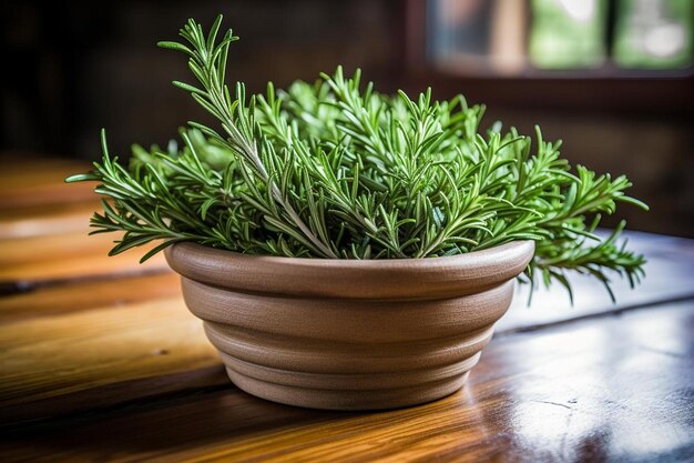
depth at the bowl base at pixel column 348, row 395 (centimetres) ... 69.0
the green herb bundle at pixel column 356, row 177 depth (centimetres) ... 67.3
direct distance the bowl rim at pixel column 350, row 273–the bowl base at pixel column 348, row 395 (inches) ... 3.3
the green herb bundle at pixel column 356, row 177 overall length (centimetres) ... 33.2
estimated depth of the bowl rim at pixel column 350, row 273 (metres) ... 0.641
